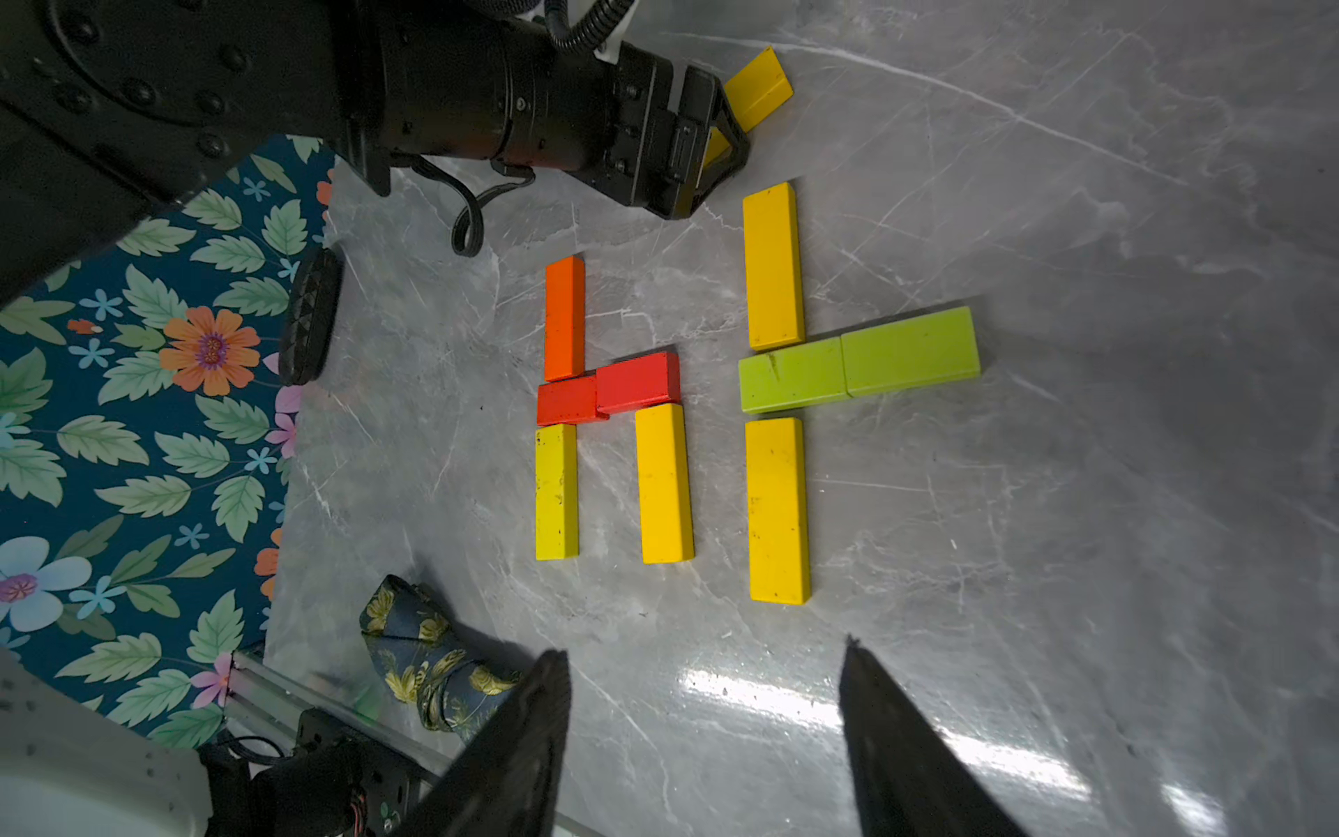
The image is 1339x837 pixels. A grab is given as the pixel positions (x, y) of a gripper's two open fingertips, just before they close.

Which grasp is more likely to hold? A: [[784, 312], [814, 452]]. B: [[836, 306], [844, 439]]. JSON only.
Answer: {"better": "B", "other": "blocked"}

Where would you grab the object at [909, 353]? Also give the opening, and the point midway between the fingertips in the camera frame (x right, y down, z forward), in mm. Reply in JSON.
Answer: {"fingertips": [[842, 320], [855, 421]], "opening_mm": 52, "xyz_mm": [86, -19, 252]}

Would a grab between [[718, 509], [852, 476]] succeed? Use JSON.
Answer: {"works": true}

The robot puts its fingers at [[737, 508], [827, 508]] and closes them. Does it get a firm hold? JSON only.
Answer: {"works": true}

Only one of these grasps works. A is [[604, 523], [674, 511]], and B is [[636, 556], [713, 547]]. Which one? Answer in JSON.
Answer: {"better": "B", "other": "finger_hits_object"}

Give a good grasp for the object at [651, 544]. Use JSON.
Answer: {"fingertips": [[628, 483], [719, 526]]}

